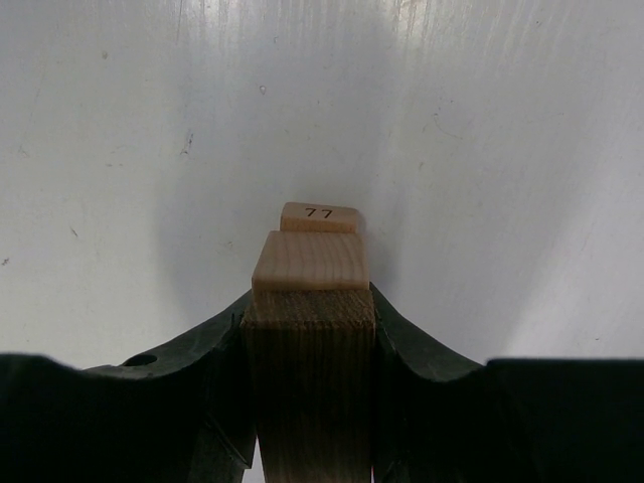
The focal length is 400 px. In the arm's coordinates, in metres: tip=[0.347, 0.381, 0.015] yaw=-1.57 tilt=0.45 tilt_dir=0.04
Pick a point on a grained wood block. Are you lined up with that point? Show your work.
Grained wood block: pixel (310, 404)
Where the gripper would land: (315, 288)
Error right in the picture: about 0.002 m
Error up in the picture: about 0.005 m (measured in the arm's xy plane; from this camera angle, the point appears below the landing spot)
Picture right, in the arm's axes = (cos(yaw), sin(yaw)) = (cos(-1.57), sin(-1.57)) = (0.001, -1.000)
Picture up, in the arm's axes = (-sin(yaw), cos(yaw)) = (1.000, 0.001)
Move = error right * picture right + error up * picture up = 0.002 * (0.001, -1.000) + 0.005 * (1.000, 0.001) = (0.005, -0.002) m
Goal = tip + move = (0.347, 0.381) + (0.005, -0.002) = (0.352, 0.379) m
Distance to move = sqrt(0.005^2 + (-0.002)^2) = 0.005 m
Lined up (within 0.02 m)? 0.005 < 0.02, so yes
